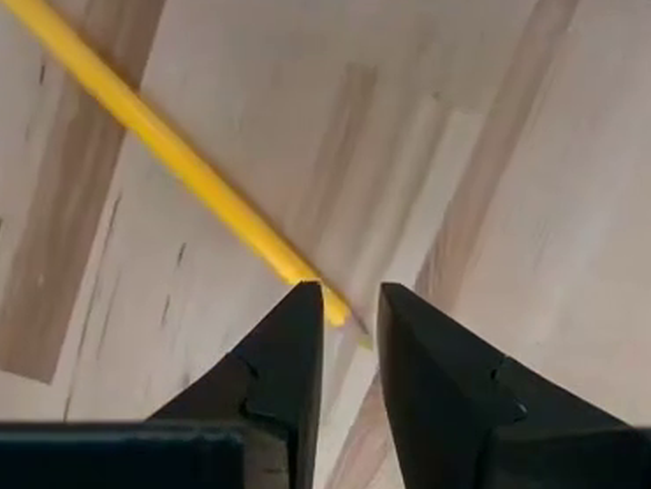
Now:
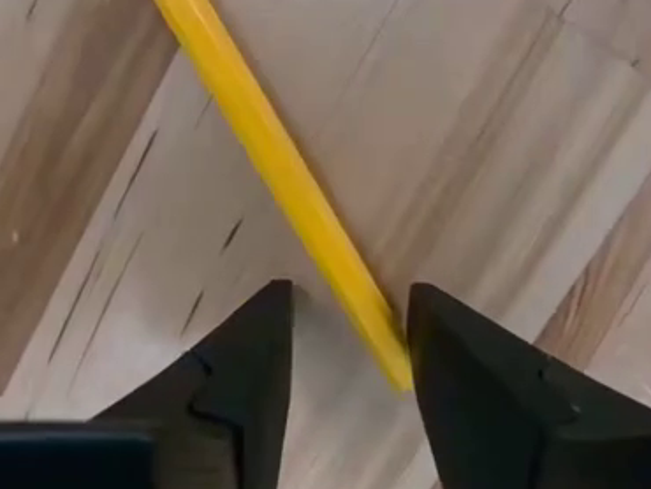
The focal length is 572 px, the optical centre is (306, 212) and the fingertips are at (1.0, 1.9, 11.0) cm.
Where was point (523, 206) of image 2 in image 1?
[380, 202]
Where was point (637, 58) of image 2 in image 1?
[437, 92]
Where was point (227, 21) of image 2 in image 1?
[156, 109]
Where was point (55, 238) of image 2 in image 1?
[66, 276]
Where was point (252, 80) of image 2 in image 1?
[181, 141]
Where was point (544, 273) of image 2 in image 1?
[406, 244]
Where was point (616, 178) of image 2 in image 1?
[442, 174]
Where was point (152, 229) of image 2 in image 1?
[128, 260]
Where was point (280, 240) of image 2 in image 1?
[219, 251]
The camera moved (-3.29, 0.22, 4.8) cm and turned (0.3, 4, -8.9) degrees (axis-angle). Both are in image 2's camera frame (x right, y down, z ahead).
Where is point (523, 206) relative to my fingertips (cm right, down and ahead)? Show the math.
Same point in image 1: (380, 202)
Lens distortion: small
Corrected for the turn = (380, 202) rotated by (-0.3, -4, 8.9) degrees = (340, 213)
Disparity in x = 340 - 523 = -183 px
Pixels from centre = 340 - 306 = 34 px
Depth = (focal length * move right - pixels from centre * move ahead) / disparity = (572 * (-3.29) - 34 * 4.8) / (-183) = (-1881.88 - 163.2) / (-183) = -2045.08 / (-183) = 11.2 cm
Right of the camera = (x - centre x) * depth / focal length = (523 - 306) * 11.2 / 572 = 4.2 cm
Down from the camera = (y - centre y) * depth / focal length = (206 - 212) * 11.2 / 572 = -0.1 cm
Offset = (right, down, depth) - fingertips = (4.2, -0.1, 11.2) - (1.0, 1.9, 11.0) = (3.2, -2.0, 0.2) cm
Between the fingers? no
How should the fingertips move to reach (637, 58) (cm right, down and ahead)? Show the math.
Same point in image 1: (437, 92)
Lens distortion: small
Corrected for the turn = (437, 92) rotated by (-0.3, -4, 8.9) degrees = (412, 115)
Disparity in x = 412 - 637 = -225 px
Pixels from centre = 412 - 306 = 106 px
Depth = (focal length * move right - pixels from centre * move ahead) / disparity = (572 * (-3.29) - 106 * 4.8) / (-225) = (-1881.88 - 508.8) / (-225) = -2390.68 / (-225) = 10.6 cm
Right of the camera = (x - centre x) * depth / focal length = (637 - 306) * 10.6 / 572 = 6.1 cm
Down from the camera = (y - centre y) * depth / focal length = (58 - 212) * 10.6 / 572 = -2.9 cm
Offset = (right, down, depth) - fingertips = (6.1, -2.9, 10.6) - (1.0, 1.9, 11.0) = (5.1, -4.8, -0.4) cm
Between the fingers? no
